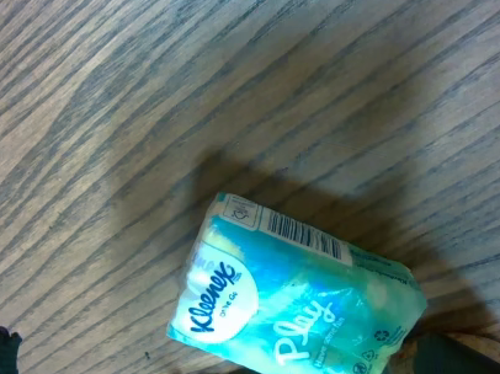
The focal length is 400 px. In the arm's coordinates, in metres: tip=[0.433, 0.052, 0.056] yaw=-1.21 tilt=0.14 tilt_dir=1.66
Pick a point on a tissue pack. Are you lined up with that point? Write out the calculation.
Tissue pack: at (291, 305)
Where the gripper would land: (240, 273)
Offset right in the picture ≈ 0.016 m
Offset up in the picture ≈ -0.010 m
Picture right, in the arm's axes = (cos(yaw), sin(yaw)) = (cos(-1.21), sin(-1.21)) = (0.353, -0.936)
Picture up, in the arm's axes = (-sin(yaw), cos(yaw)) = (0.936, 0.353)
Move = offset right × picture right + offset up × picture up = 0.016 × (0.353, -0.936) + (-0.010) × (0.936, 0.353) = (-0.004, -0.019) m
New position = tip + move = (0.433, 0.052) + (-0.004, -0.019) = (0.429, 0.033) m
Length of the move = √((-0.004)² + (-0.019)²) = 0.019 m
Lined up (within 0.02 m)? 0.019 < 0.02, so yes
